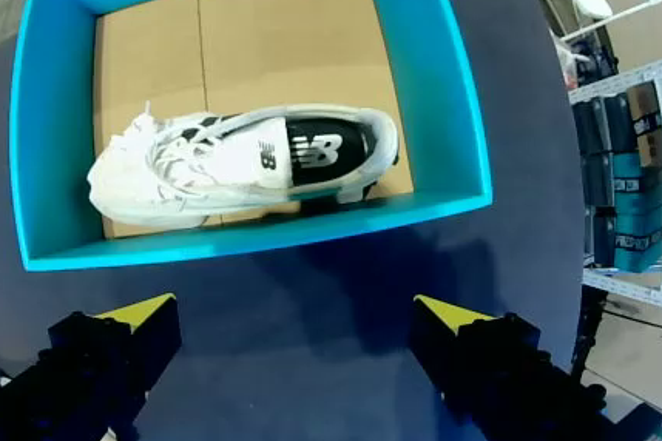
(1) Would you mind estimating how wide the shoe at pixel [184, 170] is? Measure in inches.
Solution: approx. 2.8 in
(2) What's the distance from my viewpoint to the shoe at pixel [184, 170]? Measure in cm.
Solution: approx. 24.6 cm
